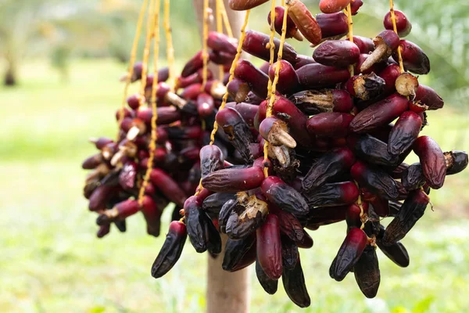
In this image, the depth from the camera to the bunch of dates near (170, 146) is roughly 82.3 cm.
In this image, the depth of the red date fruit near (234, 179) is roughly 60.8 cm.
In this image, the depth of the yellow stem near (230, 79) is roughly 66.1 cm.
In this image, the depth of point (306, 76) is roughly 64.5 cm.
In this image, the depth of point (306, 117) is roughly 63.0 cm.
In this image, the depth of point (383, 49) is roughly 62.8 cm.
